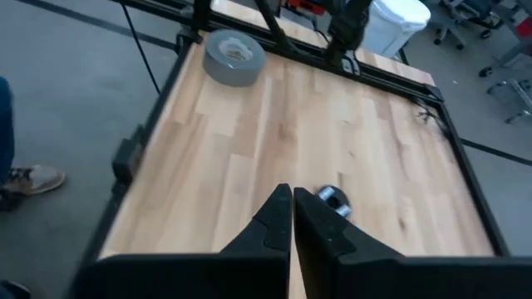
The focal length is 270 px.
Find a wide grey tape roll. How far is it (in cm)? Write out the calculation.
Pixel: (235, 55)
Opposite edges: (205, 52), (263, 64)
Size in pixels = √((263 − 205)² + (64 − 52)²) = 59 px
Actual size ≈ 12.7 cm
Depth = focal length × actual size / size in pixels = 270 × 12.7 / 59 = 58.1 cm
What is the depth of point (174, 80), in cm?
56.1
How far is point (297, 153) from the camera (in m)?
0.551
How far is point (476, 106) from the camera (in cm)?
259.7
